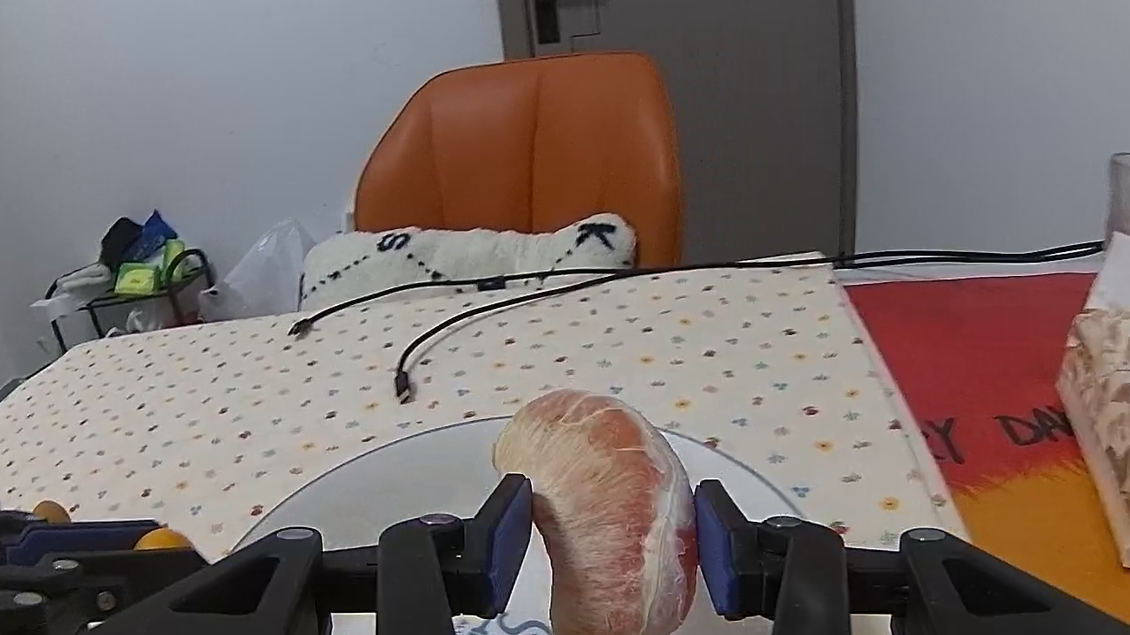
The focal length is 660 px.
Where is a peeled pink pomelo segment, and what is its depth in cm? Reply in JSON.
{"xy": [614, 508], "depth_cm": 12.2}
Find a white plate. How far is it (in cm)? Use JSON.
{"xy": [442, 469], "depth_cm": 25.8}
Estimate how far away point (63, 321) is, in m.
1.61
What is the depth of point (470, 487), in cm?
25.7
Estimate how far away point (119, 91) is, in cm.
149.2
